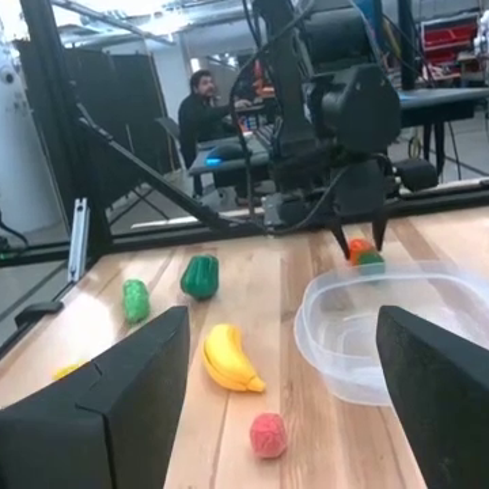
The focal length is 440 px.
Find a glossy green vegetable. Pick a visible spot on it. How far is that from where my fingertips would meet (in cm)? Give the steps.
Where the fingertips would meet: at (286, 323), depth ≈ 10.9 cm
Glossy green vegetable: at (201, 272), depth ≈ 55.1 cm
Ahead = object depth − fingertip depth = 55.1 − 10.9 = 44.2 cm
Right of the fingertips ≈ -6.3 cm
Down from the fingertips ≈ 1.1 cm
Total distance = √(ahead² + right² + down²) = √(44.2² + (-6.3)² + 1.1²) = 44.7 cm
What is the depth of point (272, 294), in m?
0.546
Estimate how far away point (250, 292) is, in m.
0.559
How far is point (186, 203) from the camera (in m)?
0.758
